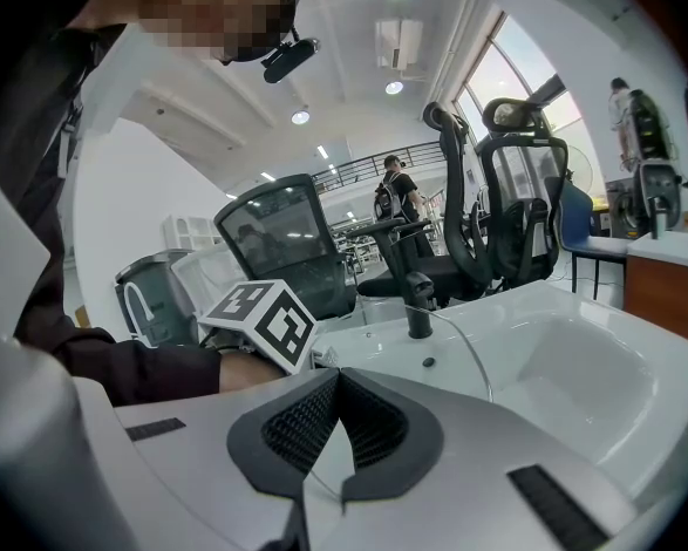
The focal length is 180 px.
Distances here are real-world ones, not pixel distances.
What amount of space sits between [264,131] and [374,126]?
10.944 feet

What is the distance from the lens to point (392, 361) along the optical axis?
0.281 meters

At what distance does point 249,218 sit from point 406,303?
0.653 metres

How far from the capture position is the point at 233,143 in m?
4.104

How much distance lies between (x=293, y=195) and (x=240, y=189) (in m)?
6.183

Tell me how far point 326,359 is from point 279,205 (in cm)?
59.9

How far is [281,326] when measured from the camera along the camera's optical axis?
142 mm

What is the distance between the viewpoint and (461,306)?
34.0cm

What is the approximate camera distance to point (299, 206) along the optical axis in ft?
2.062

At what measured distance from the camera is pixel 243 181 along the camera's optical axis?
16.389 ft

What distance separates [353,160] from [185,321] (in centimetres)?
603.0

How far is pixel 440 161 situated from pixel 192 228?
683.1 cm

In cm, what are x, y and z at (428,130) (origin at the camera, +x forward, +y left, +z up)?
(464.7, -280.9, 484.9)

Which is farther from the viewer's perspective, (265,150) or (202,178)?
(265,150)

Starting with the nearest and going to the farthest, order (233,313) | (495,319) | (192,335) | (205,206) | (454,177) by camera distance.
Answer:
(233,313) < (495,319) < (454,177) < (192,335) < (205,206)

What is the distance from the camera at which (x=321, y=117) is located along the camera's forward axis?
4.223 m

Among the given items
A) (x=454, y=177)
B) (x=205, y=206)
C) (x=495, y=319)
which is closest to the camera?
(x=495, y=319)

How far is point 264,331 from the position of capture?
12.6cm

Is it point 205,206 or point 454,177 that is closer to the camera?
point 454,177

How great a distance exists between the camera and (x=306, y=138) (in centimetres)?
456.1

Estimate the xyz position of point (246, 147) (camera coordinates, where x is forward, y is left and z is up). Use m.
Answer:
(4.304, 2.936, 3.914)

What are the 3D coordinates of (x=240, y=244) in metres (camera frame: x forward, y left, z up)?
(0.707, 0.451, 0.138)

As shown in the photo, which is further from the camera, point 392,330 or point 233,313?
point 392,330
